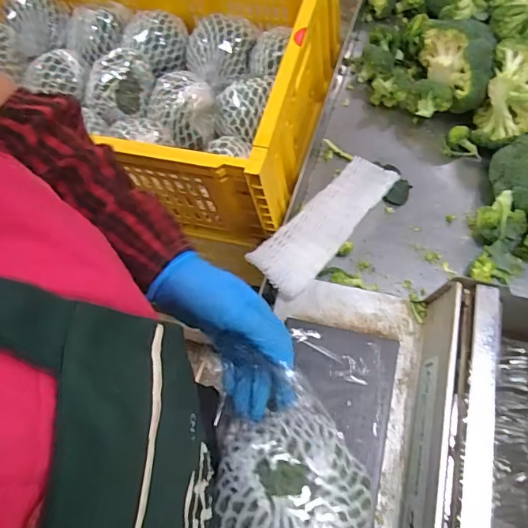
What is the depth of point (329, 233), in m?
0.566
